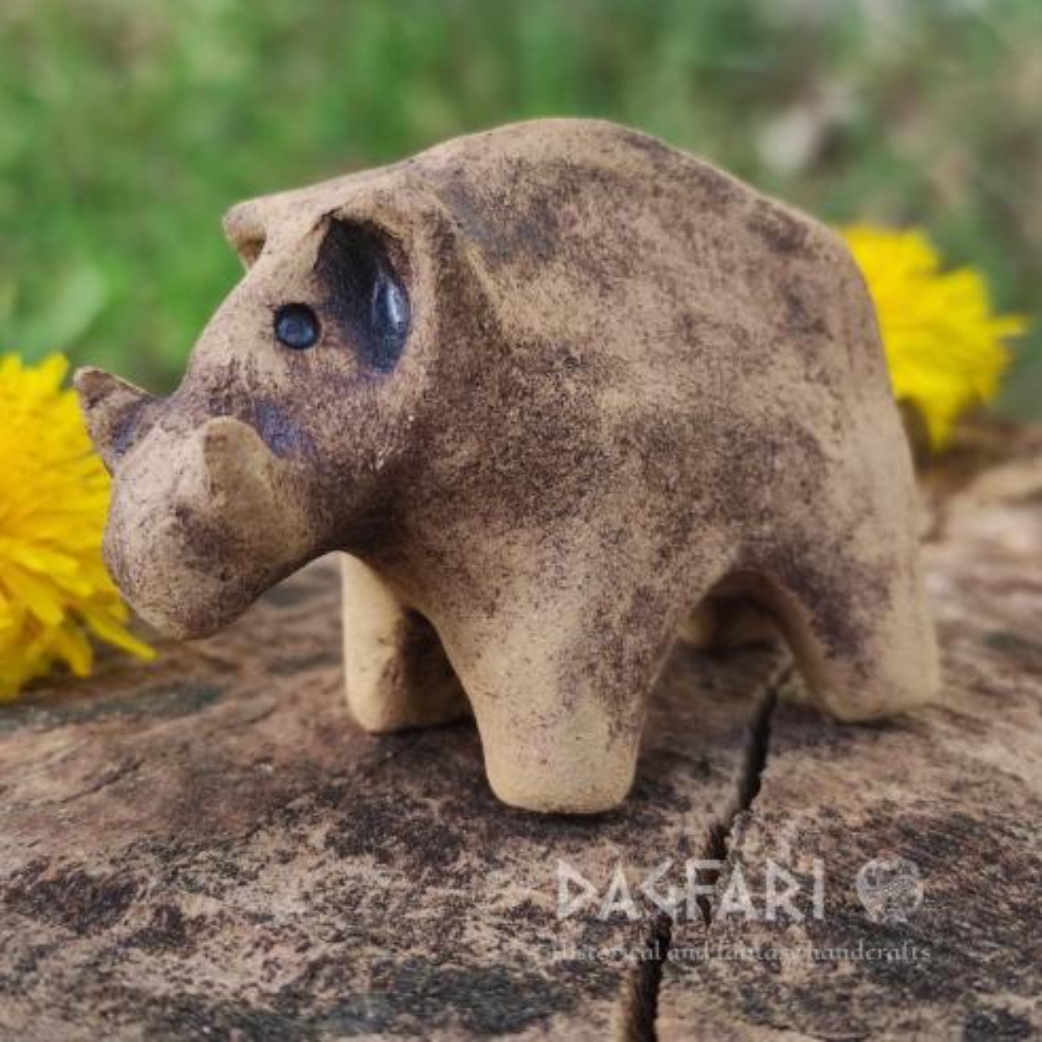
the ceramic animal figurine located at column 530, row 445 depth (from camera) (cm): 20.6
